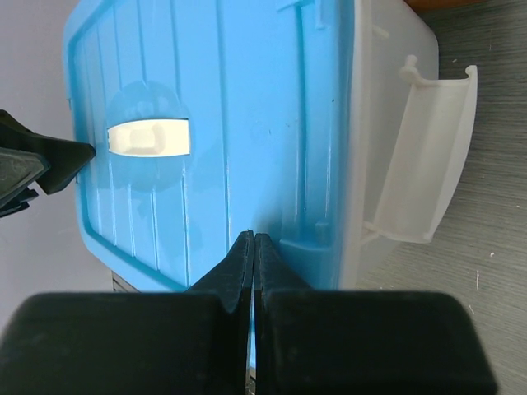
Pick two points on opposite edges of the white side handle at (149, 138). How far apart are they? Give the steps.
True span ≈ 2.6 cm
Opposite edges: (149, 119), (149, 156)
Span in pixels = 156 - 119 = 37 px
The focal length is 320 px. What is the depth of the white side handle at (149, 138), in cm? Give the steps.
Distance = focal length * true span / span in pixels = 320 * 2.6 / 37 = 22.5 cm
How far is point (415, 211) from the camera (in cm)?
15.1
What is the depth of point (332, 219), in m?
0.13
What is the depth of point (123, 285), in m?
0.82
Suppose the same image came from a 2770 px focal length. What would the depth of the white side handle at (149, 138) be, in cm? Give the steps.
Distance = focal length * true span / span in pixels = 2770 * 2.6 / 37 = 194.6 cm
